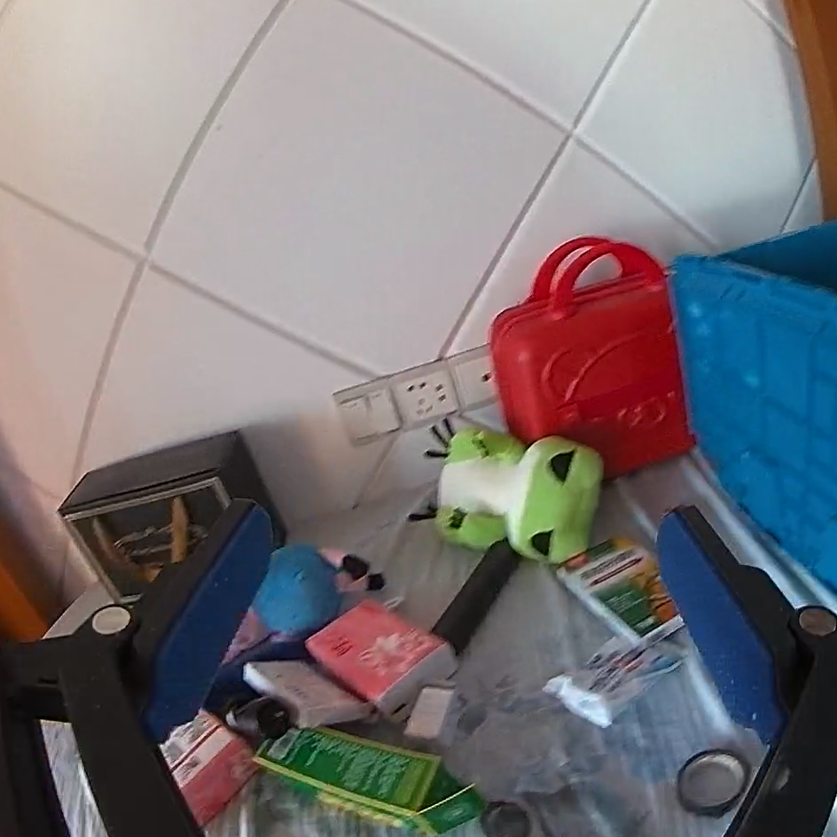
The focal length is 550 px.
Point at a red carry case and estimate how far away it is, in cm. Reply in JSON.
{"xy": [584, 371], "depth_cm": 60.9}
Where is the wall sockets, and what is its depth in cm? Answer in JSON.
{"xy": [412, 394], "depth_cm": 74.3}
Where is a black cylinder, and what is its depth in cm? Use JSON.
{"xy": [474, 598], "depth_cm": 52.3}
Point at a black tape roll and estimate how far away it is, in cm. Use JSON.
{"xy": [708, 770], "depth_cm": 28.4}
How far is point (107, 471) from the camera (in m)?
0.66
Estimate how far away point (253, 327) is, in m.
0.68
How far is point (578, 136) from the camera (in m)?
0.70
